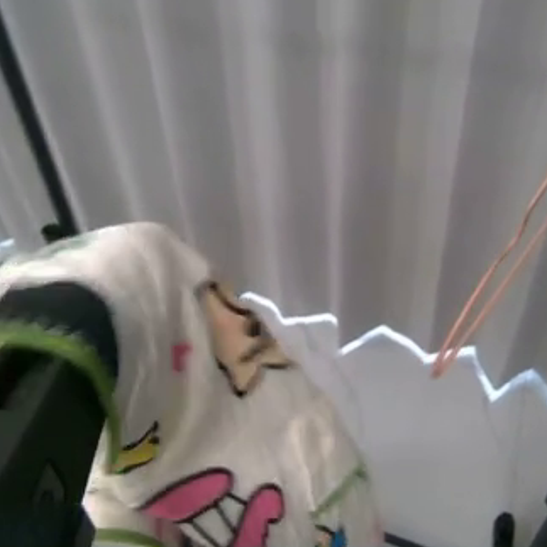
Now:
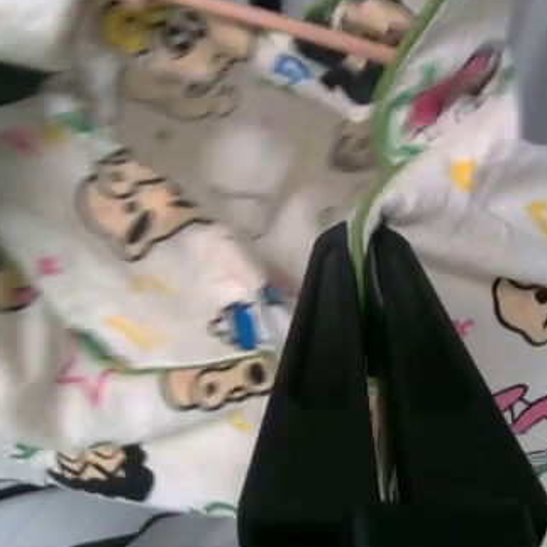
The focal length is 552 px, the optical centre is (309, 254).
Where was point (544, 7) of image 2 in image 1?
[332, 189]
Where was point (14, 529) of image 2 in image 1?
out of view
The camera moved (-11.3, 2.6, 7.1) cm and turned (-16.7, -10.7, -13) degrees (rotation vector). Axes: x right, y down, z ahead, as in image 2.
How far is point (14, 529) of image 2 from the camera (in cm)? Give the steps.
Match in image 1: out of view, so can't triangulate
Depth ≈ 101.3 cm
